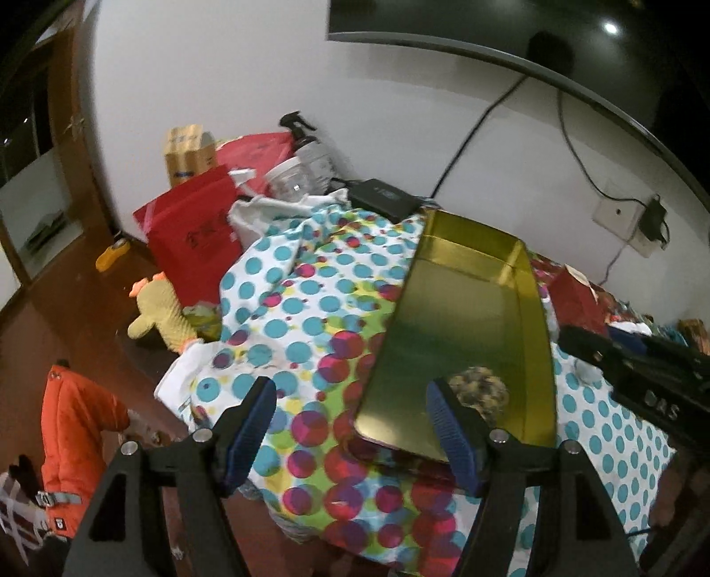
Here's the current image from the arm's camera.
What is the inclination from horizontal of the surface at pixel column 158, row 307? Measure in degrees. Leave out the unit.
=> 19
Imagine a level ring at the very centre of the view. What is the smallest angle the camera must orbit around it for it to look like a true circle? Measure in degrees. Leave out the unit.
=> 47
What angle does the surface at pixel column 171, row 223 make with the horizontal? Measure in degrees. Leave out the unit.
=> 74
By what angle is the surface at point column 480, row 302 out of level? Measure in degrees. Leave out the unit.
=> 1
